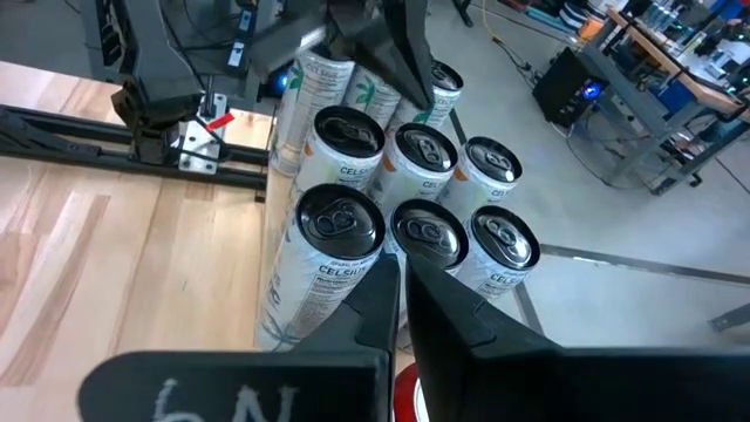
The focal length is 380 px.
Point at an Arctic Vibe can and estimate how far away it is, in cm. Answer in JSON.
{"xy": [345, 142], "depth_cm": 26.9}
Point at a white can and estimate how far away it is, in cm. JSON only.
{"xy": [370, 97], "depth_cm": 37.4}
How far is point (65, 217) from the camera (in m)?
0.463
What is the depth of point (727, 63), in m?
2.683
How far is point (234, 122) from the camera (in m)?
0.674
